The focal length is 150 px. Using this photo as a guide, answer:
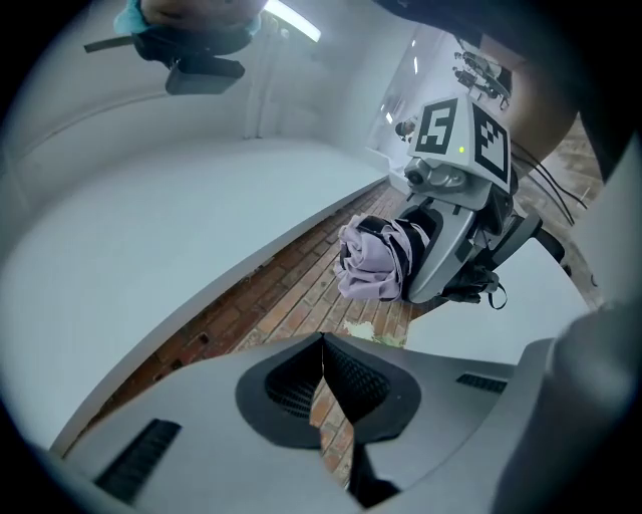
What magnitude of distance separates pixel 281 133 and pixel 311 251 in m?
2.205

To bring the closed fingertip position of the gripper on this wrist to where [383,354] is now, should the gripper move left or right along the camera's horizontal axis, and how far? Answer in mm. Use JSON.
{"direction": "right", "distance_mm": 28}

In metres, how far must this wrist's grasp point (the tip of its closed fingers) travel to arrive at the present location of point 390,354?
0.049

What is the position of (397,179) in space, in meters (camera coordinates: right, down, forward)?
(1.326, -1.365, 2.274)

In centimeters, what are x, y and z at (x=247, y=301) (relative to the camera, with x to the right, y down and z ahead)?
(-25.2, 14.9, 48.1)

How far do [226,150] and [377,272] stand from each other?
57.53 inches

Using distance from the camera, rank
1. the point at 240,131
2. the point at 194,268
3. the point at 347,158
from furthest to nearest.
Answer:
1. the point at 347,158
2. the point at 240,131
3. the point at 194,268

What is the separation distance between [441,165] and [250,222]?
0.572 m

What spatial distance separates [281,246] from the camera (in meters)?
0.600

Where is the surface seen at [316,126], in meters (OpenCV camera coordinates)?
(-0.078, -2.464, 2.316)

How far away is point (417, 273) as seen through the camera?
4.73 inches

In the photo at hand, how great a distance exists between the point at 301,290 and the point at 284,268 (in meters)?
0.118

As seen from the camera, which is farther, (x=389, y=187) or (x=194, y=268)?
(x=389, y=187)

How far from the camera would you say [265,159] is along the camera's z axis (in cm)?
100.0

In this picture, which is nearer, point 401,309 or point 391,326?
point 391,326

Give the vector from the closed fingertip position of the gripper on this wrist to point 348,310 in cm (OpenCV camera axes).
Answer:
(10.4, 15.8, 47.6)

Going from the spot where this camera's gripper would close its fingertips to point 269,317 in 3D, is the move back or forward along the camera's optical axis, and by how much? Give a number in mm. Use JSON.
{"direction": "forward", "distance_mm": 364}

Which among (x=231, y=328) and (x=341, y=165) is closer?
(x=231, y=328)

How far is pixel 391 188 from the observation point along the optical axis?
218.3 cm

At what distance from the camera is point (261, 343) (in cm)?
41.3

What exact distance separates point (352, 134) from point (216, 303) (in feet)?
10.126

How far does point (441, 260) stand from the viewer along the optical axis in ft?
0.334

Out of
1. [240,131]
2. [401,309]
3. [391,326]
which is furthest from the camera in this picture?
[240,131]

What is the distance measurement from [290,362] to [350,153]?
120.92 inches

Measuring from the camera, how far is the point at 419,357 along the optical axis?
64mm

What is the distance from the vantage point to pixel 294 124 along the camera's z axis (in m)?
1.916

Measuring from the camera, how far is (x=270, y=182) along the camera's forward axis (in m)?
0.777
